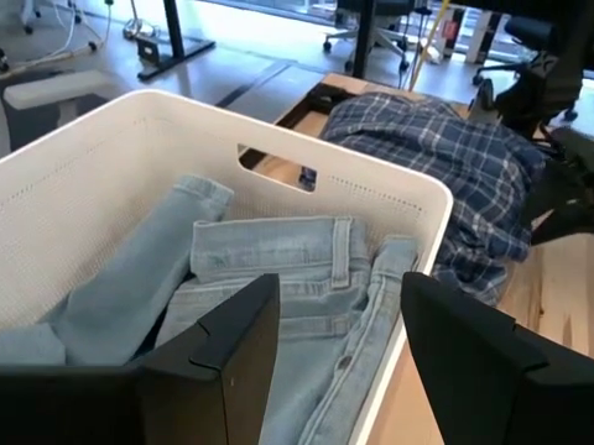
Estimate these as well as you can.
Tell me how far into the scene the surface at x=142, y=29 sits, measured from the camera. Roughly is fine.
331 cm
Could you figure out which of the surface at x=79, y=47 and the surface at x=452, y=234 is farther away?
the surface at x=79, y=47
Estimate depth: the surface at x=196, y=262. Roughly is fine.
34 cm
